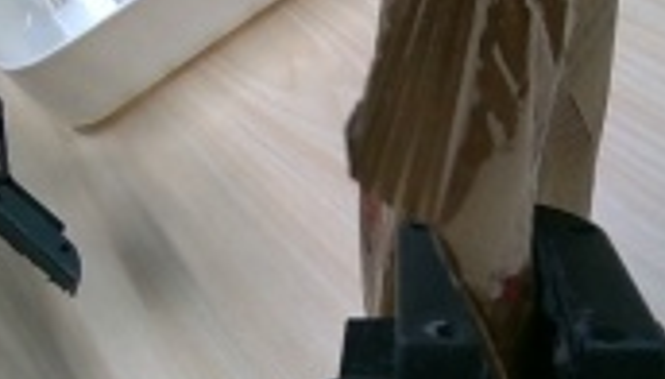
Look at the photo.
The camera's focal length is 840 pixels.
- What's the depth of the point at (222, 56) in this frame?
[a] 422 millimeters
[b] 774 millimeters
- a
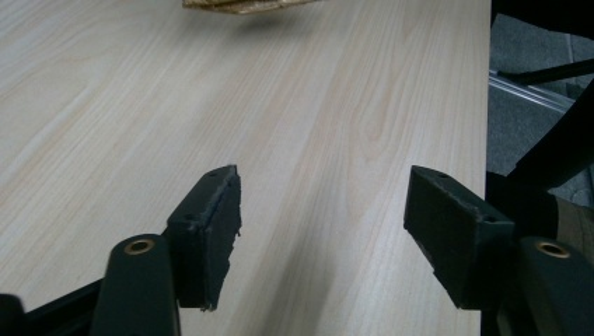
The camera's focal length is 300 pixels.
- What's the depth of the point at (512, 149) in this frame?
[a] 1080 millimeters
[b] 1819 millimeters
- a
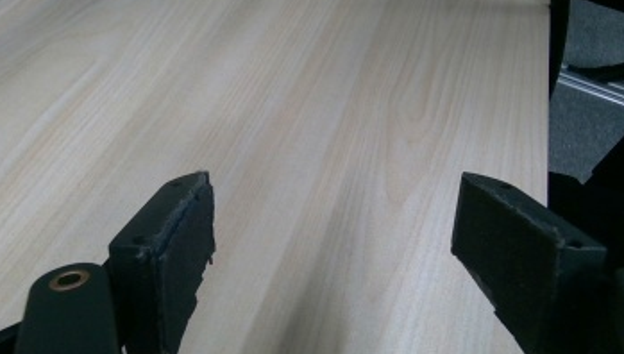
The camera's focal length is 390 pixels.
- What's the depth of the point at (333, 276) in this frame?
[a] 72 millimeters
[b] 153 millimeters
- b
